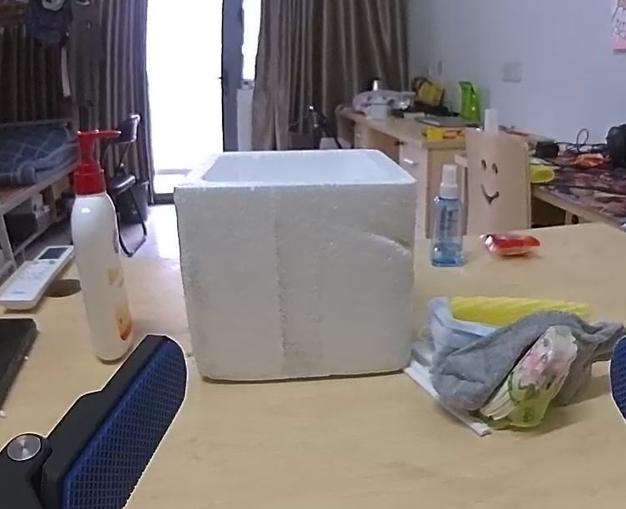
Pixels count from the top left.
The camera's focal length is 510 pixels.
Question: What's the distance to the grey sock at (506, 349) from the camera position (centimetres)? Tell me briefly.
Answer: 33.2 centimeters from the camera.

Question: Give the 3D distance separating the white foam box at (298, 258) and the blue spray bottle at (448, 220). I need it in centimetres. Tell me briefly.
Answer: Close to 31.0 centimeters.

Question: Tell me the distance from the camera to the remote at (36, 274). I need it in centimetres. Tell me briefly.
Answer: Its depth is about 57.1 centimeters.

